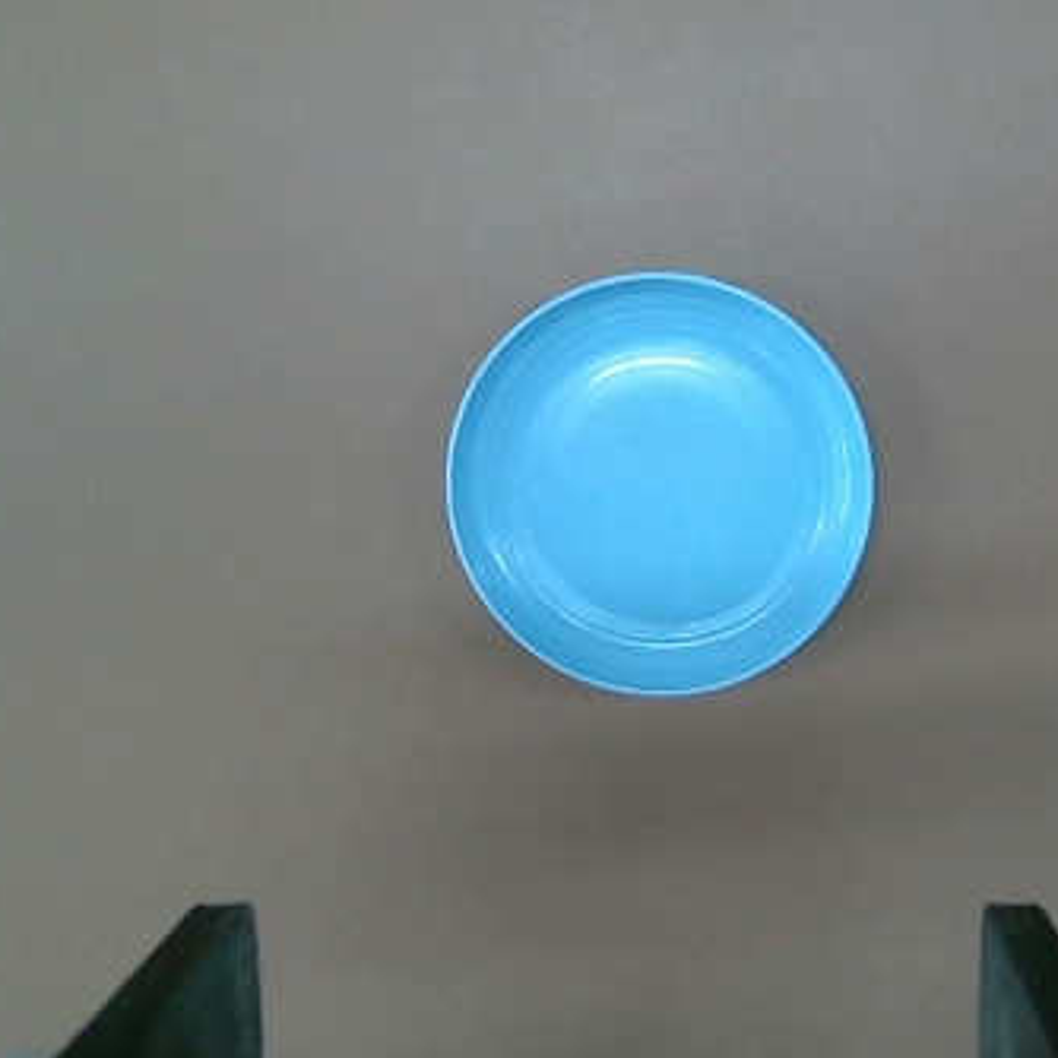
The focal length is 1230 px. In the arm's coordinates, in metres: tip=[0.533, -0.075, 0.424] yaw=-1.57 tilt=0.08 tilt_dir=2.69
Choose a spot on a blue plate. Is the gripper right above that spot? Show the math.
Blue plate: pixel (660, 476)
Where the gripper would land: (709, 458)
Gap right in the picture ~ -0.024 m
Gap up in the picture ~ -0.009 m
Picture right, in the arm's axes = (cos(yaw), sin(yaw)) = (cos(-1.57), sin(-1.57)) = (0.001, -1.000)
Picture up, in the arm's axes = (-sin(yaw), cos(yaw)) = (1.000, 0.001)
Move = gap right * picture right + gap up * picture up = -0.024 * (0.001, -1.000) + (-0.009) * (1.000, 0.001) = (-0.009, 0.024) m
Goal = tip + move = (0.533, -0.075) + (-0.009, 0.024) = (0.524, -0.051) m
Length of the move = sqrt((-0.009)**2 + 0.024**2) = 0.026 m
Lined up (within 0.02 m)? 0.026 >= 0.02, so no
